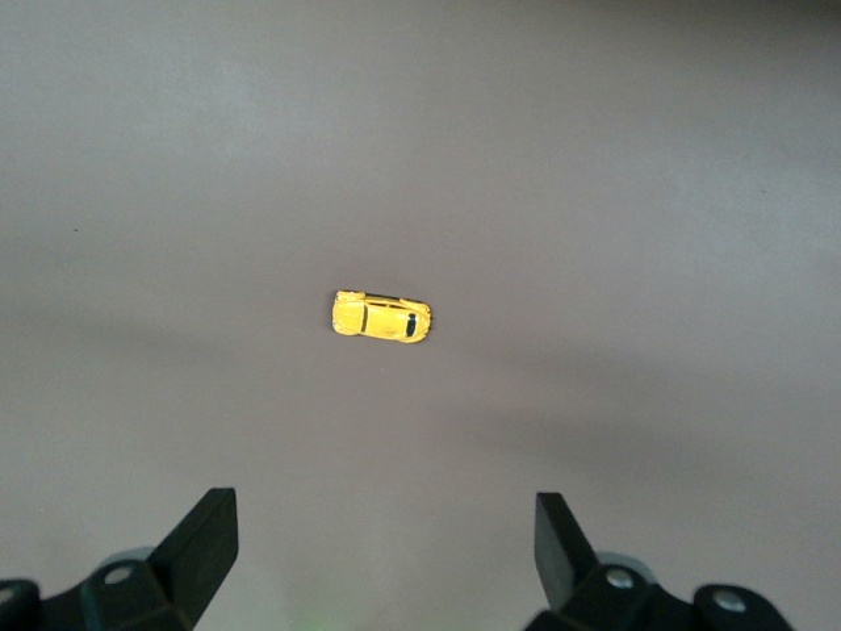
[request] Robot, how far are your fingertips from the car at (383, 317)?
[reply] ~382 millimeters
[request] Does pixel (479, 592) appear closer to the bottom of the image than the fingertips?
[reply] yes
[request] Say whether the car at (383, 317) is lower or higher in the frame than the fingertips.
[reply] higher
